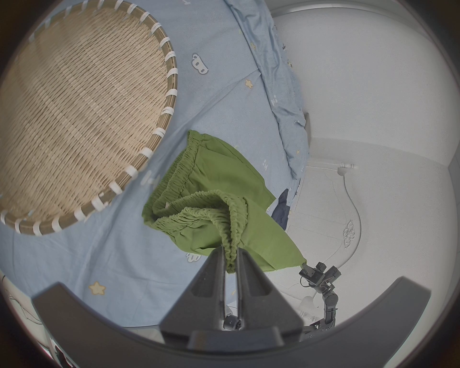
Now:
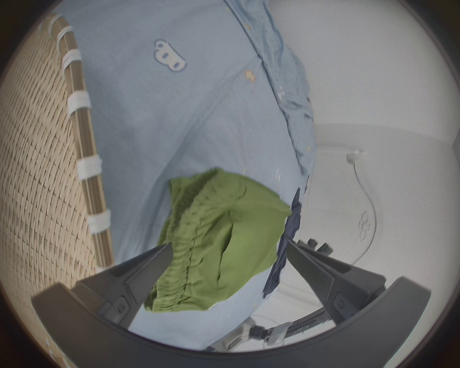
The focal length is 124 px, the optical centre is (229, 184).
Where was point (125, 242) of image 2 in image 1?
[153, 154]
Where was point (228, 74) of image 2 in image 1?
[233, 80]
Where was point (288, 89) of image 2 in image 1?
[280, 98]
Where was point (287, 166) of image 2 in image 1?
[275, 161]
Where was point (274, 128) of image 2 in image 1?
[265, 126]
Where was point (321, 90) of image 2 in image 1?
[320, 106]
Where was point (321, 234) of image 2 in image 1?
[307, 237]
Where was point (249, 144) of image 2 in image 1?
[242, 130]
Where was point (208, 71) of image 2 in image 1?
[220, 77]
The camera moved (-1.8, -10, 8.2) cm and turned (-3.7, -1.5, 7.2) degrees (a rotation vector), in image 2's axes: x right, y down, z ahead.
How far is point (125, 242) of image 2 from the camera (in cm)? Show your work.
Match in image 1: (153, 154)
Lens distortion: too large to triangulate
Estimated depth ≈ 9.3 cm
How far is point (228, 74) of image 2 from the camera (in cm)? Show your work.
Match in image 1: (233, 80)
Lens distortion: too large to triangulate
Estimated depth ≈ 17.5 cm
